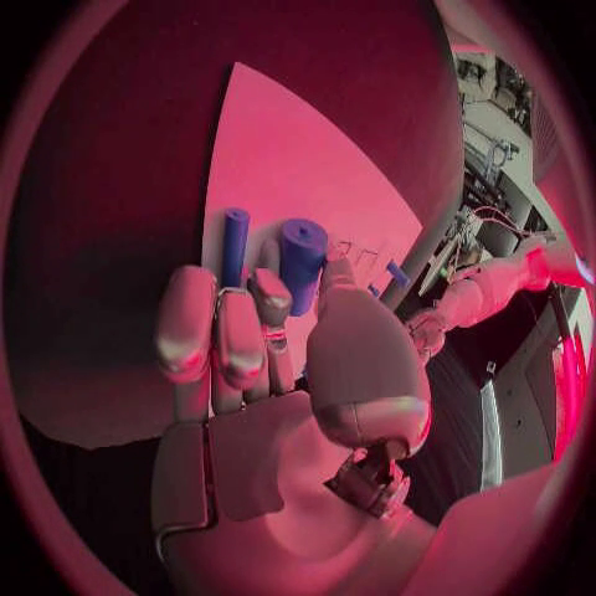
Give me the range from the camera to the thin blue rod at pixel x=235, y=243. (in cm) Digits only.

8.8

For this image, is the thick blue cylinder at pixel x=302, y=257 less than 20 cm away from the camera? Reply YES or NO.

YES

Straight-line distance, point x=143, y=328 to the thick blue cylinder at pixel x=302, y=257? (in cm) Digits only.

12.7

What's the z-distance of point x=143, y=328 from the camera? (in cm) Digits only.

9.6

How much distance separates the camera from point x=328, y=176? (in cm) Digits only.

11.2

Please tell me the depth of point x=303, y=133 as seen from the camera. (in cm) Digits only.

8.4

